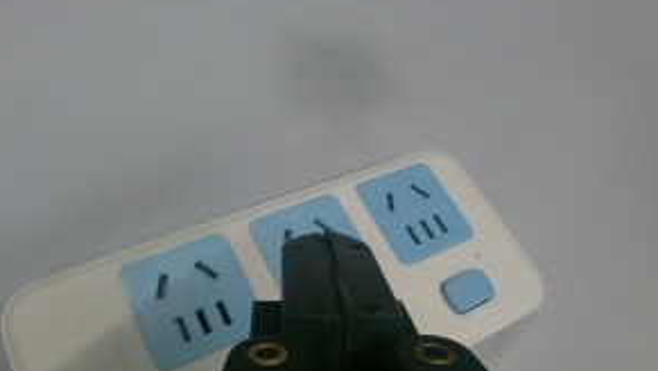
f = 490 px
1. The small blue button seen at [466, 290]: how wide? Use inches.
about 0.5 in
